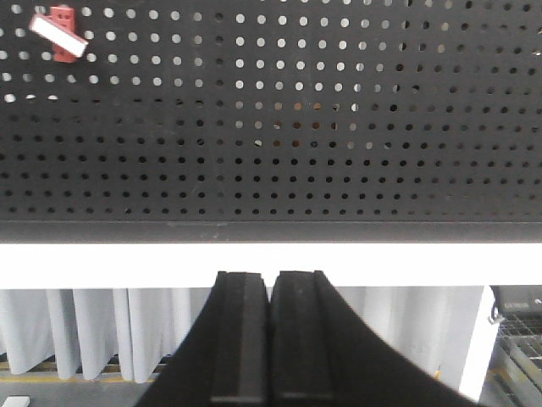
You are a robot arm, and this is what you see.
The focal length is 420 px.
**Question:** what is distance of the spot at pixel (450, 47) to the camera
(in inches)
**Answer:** 13.1 in

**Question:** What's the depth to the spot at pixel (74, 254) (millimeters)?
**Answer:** 368 mm

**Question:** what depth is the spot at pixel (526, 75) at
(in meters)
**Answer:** 0.346 m

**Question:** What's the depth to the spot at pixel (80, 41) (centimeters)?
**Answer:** 29.7 cm

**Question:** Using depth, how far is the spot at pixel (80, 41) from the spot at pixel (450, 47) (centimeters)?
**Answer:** 27.8 cm

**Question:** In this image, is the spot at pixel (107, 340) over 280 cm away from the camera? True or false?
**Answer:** false

